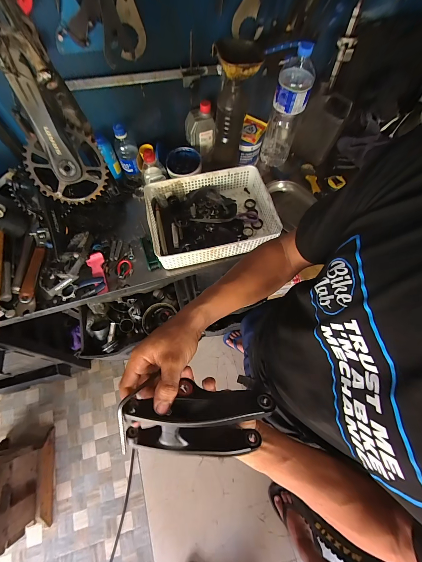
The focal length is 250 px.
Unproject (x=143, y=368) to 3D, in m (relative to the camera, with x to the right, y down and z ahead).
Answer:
(-0.087, 0.113, 0.317)

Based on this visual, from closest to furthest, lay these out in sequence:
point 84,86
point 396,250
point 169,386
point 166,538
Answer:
point 396,250, point 169,386, point 84,86, point 166,538

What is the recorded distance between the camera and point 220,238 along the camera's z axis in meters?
0.68

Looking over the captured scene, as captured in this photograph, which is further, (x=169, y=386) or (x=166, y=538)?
(x=166, y=538)

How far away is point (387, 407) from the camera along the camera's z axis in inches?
8.11

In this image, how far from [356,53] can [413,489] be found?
87.2 centimetres

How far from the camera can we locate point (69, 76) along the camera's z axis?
566mm

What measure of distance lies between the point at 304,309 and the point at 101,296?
0.51 metres

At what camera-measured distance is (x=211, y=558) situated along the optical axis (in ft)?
3.48

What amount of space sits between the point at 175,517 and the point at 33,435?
811 millimetres

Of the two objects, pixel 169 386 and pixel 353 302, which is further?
pixel 169 386

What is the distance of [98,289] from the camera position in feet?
2.07

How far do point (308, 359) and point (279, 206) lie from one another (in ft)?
1.79

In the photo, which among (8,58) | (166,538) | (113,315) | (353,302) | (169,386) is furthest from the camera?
(166,538)

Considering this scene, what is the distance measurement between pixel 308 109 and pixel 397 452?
31.97 inches

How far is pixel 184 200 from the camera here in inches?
29.41

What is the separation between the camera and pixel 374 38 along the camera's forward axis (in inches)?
24.47

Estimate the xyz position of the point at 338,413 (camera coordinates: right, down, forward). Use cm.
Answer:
(13.9, 14.4, 26.6)

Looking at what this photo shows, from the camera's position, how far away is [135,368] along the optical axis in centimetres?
31.3

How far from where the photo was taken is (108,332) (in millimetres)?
673

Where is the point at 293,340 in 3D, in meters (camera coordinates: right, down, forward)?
(0.120, 0.087, 0.355)

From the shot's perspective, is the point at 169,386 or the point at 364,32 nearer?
the point at 169,386

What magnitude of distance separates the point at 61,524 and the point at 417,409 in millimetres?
1588
